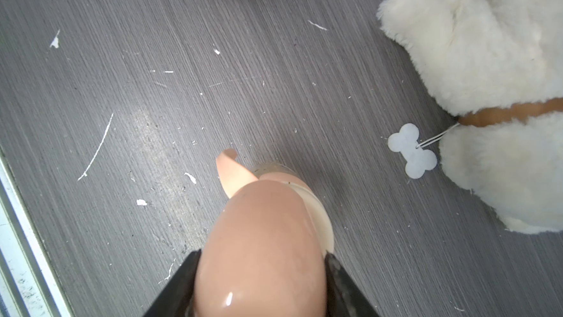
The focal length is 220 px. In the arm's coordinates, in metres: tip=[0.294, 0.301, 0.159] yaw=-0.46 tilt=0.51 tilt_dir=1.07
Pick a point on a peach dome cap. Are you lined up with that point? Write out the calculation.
Peach dome cap: pixel (259, 229)
Spot straight below the gripper: (270, 263)
Offset right in the image ≈ -0.005 m
Offset up in the image ≈ 0.019 m
Image right, in the arm's axes = (cos(yaw), sin(yaw)) = (cos(-0.46), sin(-0.46)) = (0.896, -0.444)
Image up, in the arm's axes = (-sin(yaw), cos(yaw)) = (0.444, 0.896)
Move = offset right × image right + offset up × image up = -0.005 × (0.896, -0.444) + 0.019 × (0.444, 0.896) = (0.004, 0.019) m
Goal = tip + move = (0.294, 0.301) + (0.004, 0.019) = (0.298, 0.320) m
Length of the move = √(0.004² + 0.019²) = 0.019 m
Lined up (within 0.02 m)? 0.019 < 0.02, so yes
